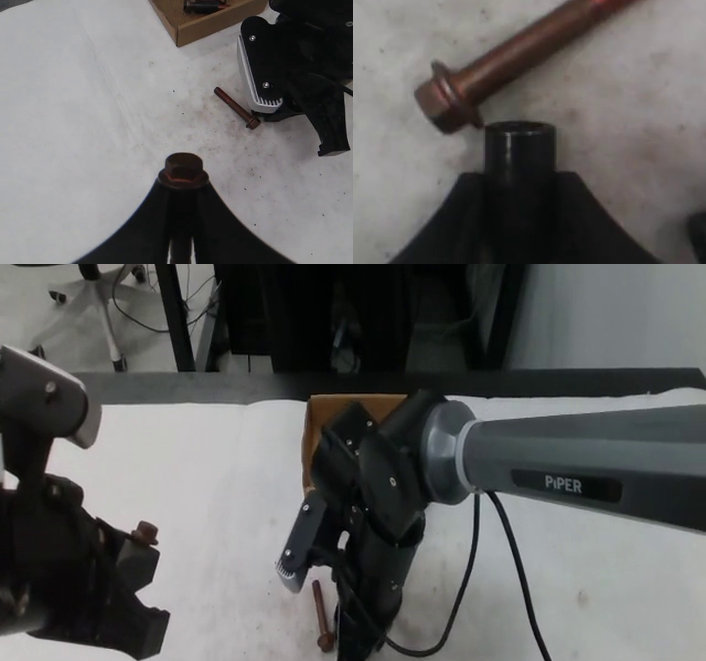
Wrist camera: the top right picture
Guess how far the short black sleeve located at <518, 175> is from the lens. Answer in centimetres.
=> About 10.6 centimetres.
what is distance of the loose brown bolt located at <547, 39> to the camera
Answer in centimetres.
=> It's roughly 10.6 centimetres from the lens.
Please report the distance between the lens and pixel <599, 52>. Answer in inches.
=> Depth: 4.6 inches.
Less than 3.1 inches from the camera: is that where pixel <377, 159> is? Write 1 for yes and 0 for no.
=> 0
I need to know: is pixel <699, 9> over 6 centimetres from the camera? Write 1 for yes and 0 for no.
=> 1
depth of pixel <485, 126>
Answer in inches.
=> Estimated at 4.5 inches.
